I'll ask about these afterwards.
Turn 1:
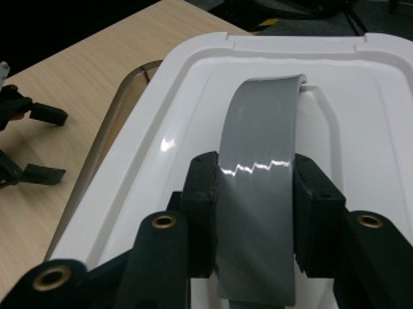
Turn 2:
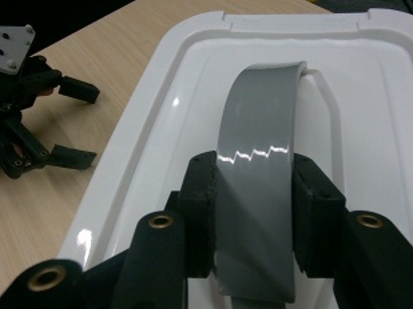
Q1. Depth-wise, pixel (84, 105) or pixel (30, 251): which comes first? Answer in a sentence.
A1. It's pixel (30, 251).

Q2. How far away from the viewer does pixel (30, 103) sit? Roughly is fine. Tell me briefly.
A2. Maybe 330 millimetres.

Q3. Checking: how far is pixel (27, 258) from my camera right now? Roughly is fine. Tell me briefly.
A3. Close to 268 millimetres.

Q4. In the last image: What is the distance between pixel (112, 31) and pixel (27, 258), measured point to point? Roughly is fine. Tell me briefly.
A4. 333 millimetres or so.

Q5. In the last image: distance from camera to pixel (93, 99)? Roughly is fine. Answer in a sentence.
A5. The depth is 357 millimetres.

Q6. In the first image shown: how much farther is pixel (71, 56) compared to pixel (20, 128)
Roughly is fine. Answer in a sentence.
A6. Pixel (71, 56) is 88 millimetres farther back.

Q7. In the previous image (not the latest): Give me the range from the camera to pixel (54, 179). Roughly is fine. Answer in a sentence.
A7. The depth is 334 millimetres.

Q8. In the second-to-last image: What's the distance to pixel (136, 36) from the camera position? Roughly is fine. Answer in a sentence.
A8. It's roughly 517 millimetres from the lens.

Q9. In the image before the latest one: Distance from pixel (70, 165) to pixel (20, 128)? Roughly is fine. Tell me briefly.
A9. About 112 millimetres apart.

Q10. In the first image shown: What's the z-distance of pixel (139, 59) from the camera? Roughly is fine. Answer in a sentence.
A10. The depth is 479 millimetres.

